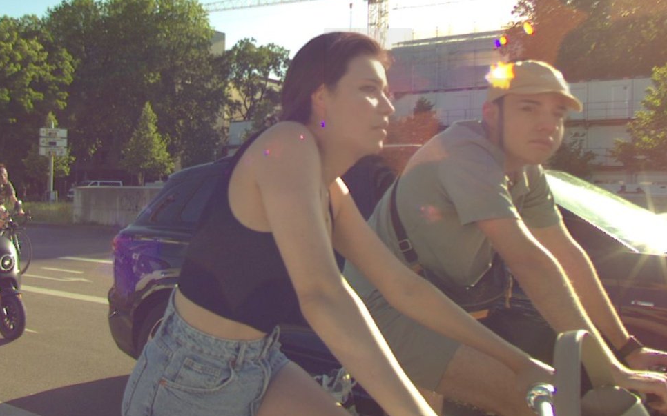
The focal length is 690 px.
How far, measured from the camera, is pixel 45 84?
61769 millimetres

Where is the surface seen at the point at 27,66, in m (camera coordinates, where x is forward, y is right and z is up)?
(60.59, -28.63, 13.04)

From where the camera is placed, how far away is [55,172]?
44.8 metres

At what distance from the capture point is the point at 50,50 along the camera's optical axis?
67.9 meters

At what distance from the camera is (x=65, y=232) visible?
17.6m

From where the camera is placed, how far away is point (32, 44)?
201 feet

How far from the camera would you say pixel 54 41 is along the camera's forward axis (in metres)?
66.6

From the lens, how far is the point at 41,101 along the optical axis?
59511 mm

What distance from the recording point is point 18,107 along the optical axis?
61286 millimetres

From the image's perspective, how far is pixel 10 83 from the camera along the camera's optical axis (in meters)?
61.4
